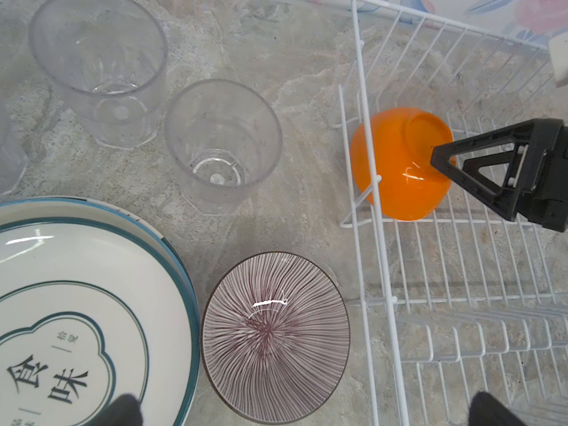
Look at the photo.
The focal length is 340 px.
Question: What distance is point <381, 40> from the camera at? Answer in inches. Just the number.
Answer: 18

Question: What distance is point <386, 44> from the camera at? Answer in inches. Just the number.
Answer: 18

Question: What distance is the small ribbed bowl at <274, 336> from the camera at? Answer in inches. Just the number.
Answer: 12

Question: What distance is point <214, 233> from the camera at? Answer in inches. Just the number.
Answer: 13

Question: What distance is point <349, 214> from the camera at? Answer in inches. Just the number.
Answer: 14

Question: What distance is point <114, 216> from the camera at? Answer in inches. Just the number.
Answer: 11

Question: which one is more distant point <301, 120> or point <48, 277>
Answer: point <301, 120>

